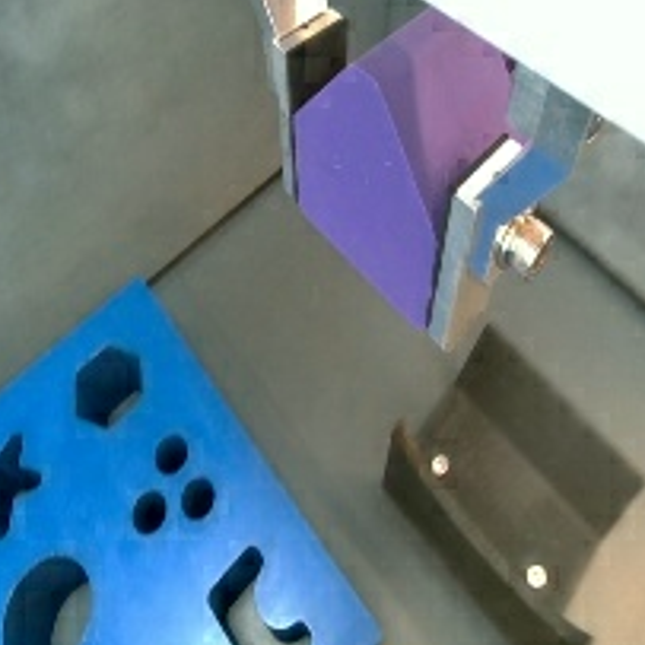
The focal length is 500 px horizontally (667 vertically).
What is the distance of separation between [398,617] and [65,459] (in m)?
0.207

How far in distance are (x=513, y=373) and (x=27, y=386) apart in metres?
0.306

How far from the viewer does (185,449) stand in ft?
0.988

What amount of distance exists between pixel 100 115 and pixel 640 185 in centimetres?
40.2

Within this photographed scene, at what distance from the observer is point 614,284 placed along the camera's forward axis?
38.8cm

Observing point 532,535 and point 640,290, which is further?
point 640,290

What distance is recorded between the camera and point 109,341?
318 mm

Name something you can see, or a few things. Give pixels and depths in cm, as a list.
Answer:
- fixture (525,509): 31.0 cm
- board (128,554): 26.5 cm

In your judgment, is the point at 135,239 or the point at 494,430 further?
the point at 135,239

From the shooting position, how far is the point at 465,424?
1.100ft

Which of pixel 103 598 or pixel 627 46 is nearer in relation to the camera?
pixel 627 46

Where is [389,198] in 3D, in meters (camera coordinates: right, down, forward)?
(0.018, -0.024, 0.130)

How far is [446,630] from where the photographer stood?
0.952 ft

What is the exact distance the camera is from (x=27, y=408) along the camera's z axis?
0.986ft

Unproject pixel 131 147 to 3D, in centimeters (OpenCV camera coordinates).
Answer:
(-13.9, -9.6, 37.2)

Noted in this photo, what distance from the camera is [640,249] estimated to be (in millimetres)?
371

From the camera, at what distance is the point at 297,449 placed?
33.9 cm

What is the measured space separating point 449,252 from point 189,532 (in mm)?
206
